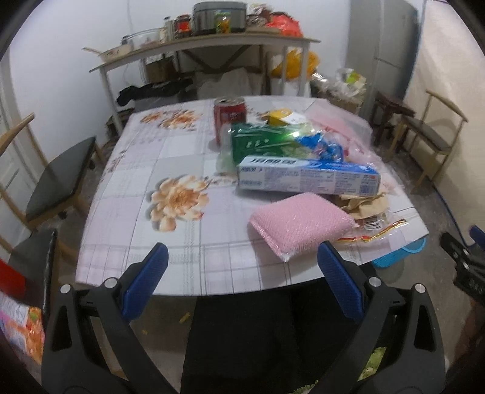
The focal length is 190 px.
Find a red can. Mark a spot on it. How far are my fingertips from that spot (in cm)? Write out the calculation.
Where the fingertips would meet: at (243, 241), depth ≈ 13.1 cm
Red can: at (229, 110), depth ≈ 30.3 cm
Ahead = object depth - fingertip depth = 30.3 - 13.1 = 17.2 cm
Right of the fingertips ≈ -2.4 cm
Down from the fingertips ≈ -18.0 cm
Total distance = √(ahead² + right² + down²) = √(17.2² + (-2.4)² + (-18.0)²) = 25.0 cm
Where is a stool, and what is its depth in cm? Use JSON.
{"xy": [391, 105], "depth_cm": 98.3}
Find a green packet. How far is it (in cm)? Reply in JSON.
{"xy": [250, 140], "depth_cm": 28.0}
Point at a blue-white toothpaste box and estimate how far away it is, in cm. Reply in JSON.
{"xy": [258, 173], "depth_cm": 24.9}
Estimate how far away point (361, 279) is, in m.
0.066
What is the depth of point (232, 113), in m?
0.308
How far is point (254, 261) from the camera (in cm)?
20.2
